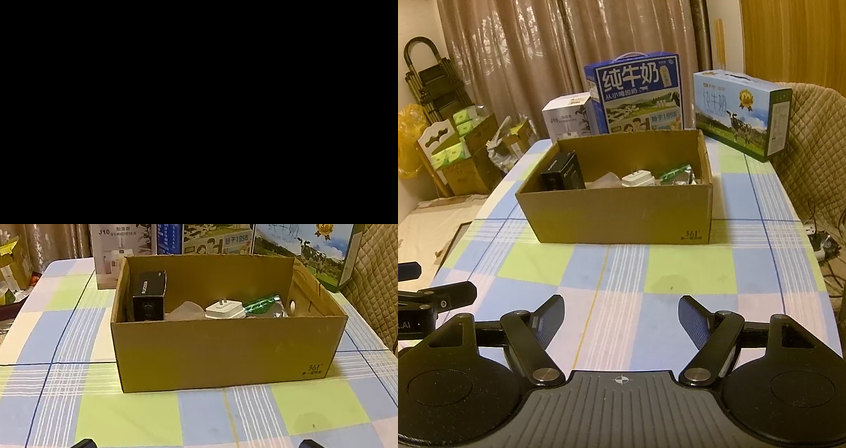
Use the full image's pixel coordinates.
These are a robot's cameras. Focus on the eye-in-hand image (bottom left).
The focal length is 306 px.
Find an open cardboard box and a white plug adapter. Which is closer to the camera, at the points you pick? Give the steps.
Open cardboard box: pixel (227, 355), depth ~ 42.1 cm
White plug adapter: pixel (224, 310), depth ~ 54.9 cm
Comparison: 42.1 < 54.9
Answer: open cardboard box
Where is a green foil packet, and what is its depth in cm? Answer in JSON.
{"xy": [262, 302], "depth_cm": 60.0}
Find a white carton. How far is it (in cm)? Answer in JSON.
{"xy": [121, 240], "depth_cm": 59.6}
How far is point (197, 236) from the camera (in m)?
0.591
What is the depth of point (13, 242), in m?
1.009
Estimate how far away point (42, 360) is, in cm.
49.3
